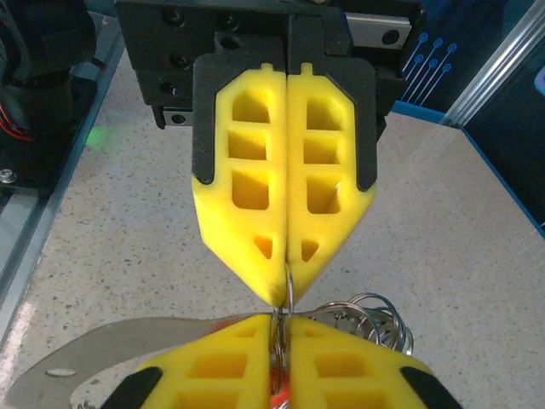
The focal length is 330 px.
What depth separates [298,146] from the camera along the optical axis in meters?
0.091

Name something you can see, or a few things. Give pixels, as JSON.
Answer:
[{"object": "red key", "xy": [274, 398]}, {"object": "keyring", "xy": [367, 308]}]

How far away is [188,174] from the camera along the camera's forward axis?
1.286 feet

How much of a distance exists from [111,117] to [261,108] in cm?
38.4

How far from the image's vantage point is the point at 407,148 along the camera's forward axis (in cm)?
61.0

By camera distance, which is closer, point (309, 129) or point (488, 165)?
point (309, 129)

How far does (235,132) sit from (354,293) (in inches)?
12.00

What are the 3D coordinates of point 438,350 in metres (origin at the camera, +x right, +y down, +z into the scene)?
(0.171, 0.148, 0.342)

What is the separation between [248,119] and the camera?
0.099 meters

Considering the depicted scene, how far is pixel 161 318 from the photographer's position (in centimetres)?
27.4

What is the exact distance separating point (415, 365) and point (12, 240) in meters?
0.327

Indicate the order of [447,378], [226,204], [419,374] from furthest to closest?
[447,378]
[226,204]
[419,374]

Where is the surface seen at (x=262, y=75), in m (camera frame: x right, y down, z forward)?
(-0.003, -0.038, 0.095)

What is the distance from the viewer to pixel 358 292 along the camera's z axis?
14.14 inches

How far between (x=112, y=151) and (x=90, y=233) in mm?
115

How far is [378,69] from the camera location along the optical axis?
0.424ft

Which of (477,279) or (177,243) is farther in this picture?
(477,279)

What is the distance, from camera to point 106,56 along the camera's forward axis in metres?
0.495
